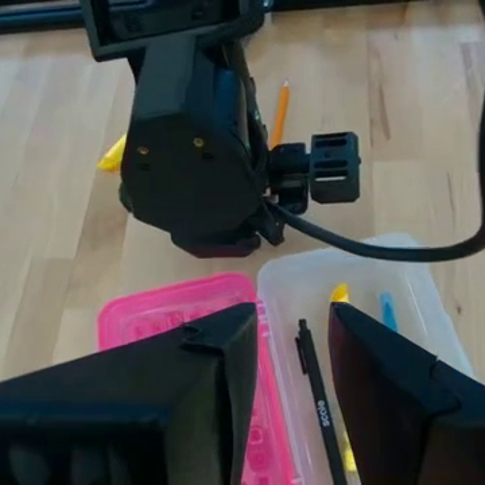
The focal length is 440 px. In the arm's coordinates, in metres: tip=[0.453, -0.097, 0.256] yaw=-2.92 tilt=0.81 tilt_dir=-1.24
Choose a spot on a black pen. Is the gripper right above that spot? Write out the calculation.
Black pen: pixel (315, 392)
Going straight down, the gripper lands at: (292, 413)
Gap right in the image ~ 0.019 m
Gap up in the image ~ 0.014 m
Image right, in the arm's axes = (cos(yaw), sin(yaw)) = (cos(-2.92), sin(-2.92)) = (-0.976, -0.220)
Image up, in the arm's axes = (-sin(yaw), cos(yaw)) = (0.220, -0.976)
Move = gap right * image right + gap up * image up = 0.019 * (-0.976, -0.220) + 0.014 * (0.220, -0.976) = (-0.015, -0.018) m
Target = tip + move = (0.453, -0.097) + (-0.015, -0.018) = (0.438, -0.115) m
Length of the move = sqrt((-0.015)**2 + (-0.018)**2) = 0.023 m
Lined up (within 0.02 m)? 0.023 >= 0.02, so no
